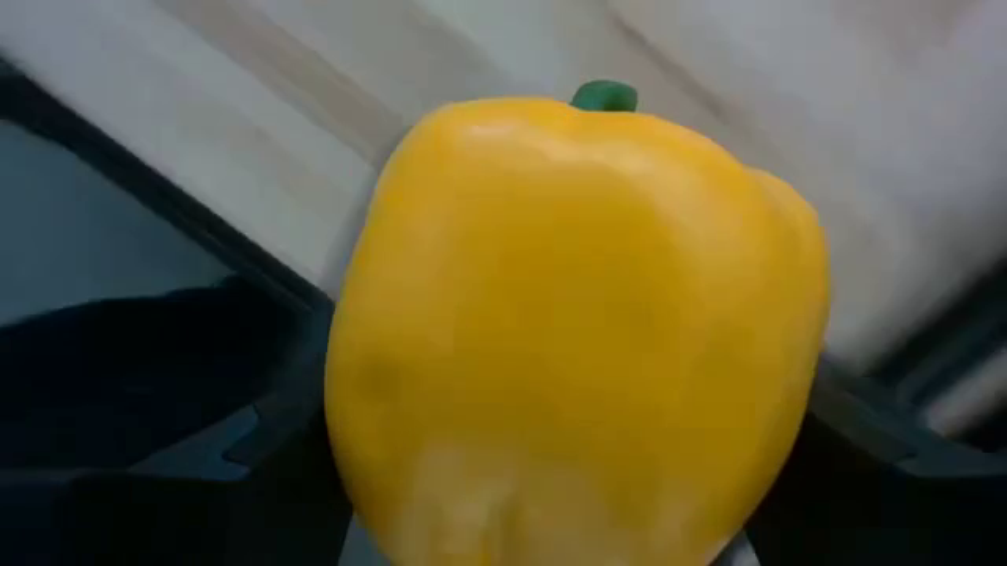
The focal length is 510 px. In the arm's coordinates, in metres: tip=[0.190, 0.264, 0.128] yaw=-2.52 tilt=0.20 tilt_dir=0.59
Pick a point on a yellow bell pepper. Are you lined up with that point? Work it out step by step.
Yellow bell pepper: pixel (575, 340)
Going straight down, the gripper lands at: (549, 369)
Offset right in the image ≈ 0.006 m
Offset up in the image ≈ 0.028 m
Image right, in the arm's axes = (cos(yaw), sin(yaw)) = (cos(-2.52), sin(-2.52)) = (-0.813, -0.582)
Image up, in the arm's axes = (-sin(yaw), cos(yaw)) = (0.582, -0.813)
Move = offset right × image right + offset up × image up = 0.006 × (-0.813, -0.582) + 0.028 × (0.582, -0.813) = (0.011, -0.026) m
Target = tip + move = (0.190, 0.264) + (0.011, -0.026) = (0.201, 0.238) m
Distance to move = √(0.011² + (-0.026)²) = 0.028 m
Lined up (within 0.02 m)? 0.028 ≥ 0.02, so no
